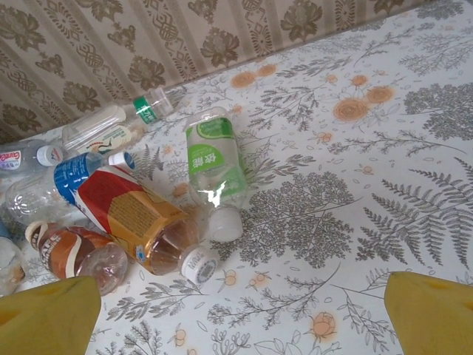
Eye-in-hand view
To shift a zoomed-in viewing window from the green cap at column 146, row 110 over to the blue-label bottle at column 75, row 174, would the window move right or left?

left

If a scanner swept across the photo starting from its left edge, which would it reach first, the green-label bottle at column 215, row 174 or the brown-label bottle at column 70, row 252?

the brown-label bottle

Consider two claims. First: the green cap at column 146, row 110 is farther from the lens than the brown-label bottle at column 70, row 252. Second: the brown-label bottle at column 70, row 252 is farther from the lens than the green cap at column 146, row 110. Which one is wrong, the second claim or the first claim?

the second claim

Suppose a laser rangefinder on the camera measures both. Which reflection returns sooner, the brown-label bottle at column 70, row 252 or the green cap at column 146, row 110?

the brown-label bottle

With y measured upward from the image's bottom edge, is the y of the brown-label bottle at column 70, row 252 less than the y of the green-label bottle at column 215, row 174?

yes

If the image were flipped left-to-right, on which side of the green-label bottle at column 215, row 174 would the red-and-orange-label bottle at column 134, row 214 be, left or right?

right

